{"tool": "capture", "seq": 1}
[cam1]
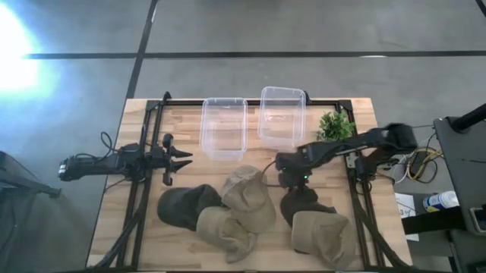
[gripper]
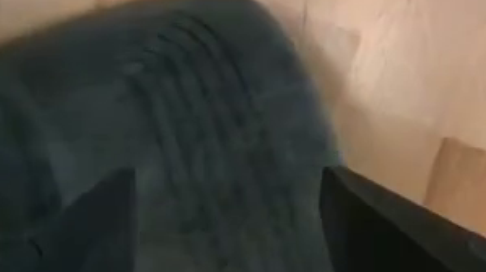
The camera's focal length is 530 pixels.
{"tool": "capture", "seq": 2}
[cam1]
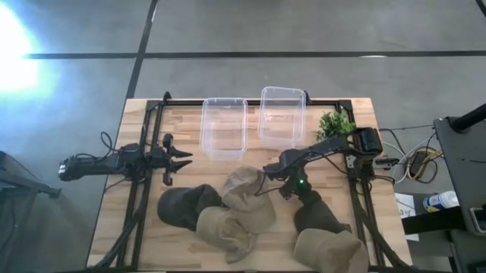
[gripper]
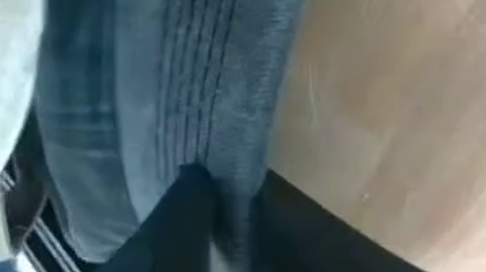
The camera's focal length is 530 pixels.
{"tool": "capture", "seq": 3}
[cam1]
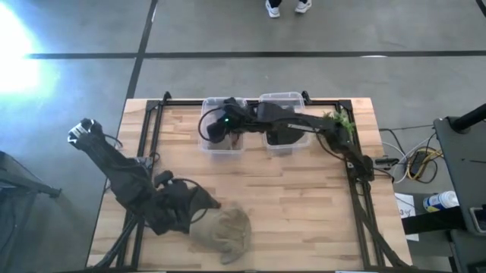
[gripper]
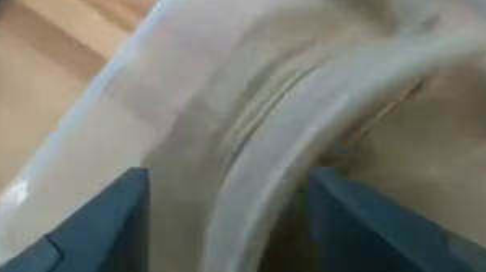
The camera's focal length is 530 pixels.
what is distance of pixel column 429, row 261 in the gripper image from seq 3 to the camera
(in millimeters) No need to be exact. 71
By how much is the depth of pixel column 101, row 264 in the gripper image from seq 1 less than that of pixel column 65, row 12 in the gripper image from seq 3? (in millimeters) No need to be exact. 326
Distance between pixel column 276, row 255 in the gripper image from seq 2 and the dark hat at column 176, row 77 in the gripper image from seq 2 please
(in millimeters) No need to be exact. 67
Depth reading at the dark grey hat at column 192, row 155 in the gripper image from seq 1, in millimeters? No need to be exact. 152
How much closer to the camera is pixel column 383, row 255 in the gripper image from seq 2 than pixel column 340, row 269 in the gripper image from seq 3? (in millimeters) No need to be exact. 22
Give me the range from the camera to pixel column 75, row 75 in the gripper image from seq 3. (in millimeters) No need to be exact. 382
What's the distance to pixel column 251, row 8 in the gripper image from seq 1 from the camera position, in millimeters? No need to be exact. 152
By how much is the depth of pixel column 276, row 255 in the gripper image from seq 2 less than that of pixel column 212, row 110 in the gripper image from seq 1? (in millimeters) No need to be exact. 68
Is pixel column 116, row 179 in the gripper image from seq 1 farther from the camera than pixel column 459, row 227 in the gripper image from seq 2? No.
